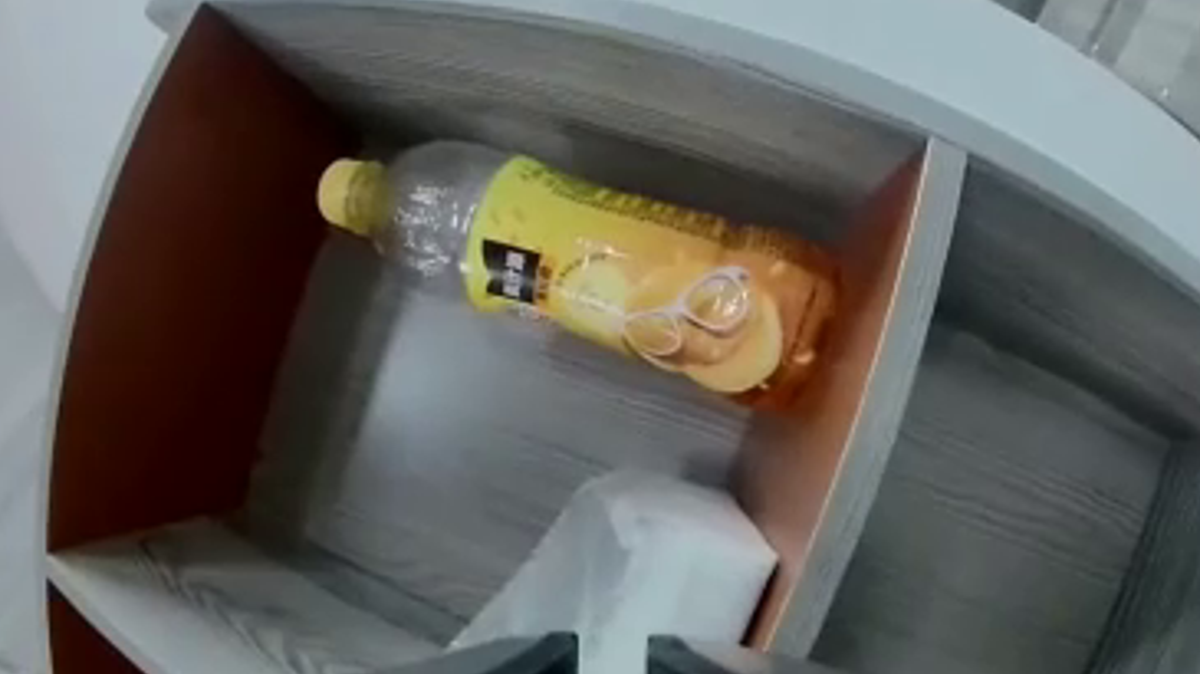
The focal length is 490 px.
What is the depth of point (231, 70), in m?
0.16
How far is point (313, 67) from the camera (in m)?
0.18
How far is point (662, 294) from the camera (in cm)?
15.8
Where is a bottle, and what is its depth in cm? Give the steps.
Position in the image: (688, 290)
Edge pixels: (550, 321), (597, 187)
Size in the image = √((597 − 550)² + (321 − 187)²) = 142 px
Real size ≈ 4.9 cm
Depth = focal length × real size / size in the image = 490 × 4.9 / 142 = 16.9 cm
